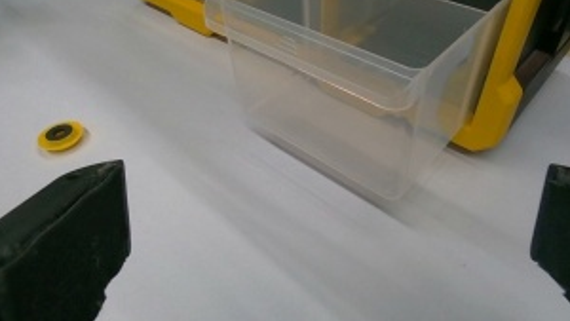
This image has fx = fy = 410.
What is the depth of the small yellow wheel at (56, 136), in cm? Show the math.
Physical size ~ 3.1 cm
Edge pixels: (38, 136), (82, 136)
Size in the image = 82 - 38 = 44 px
Distance from the camera = focal length * physical size / size in the image = 410 * 3.1 / 44 = 28.9 cm
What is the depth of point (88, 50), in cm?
37.9
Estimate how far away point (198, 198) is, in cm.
24.2
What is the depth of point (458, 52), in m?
0.170
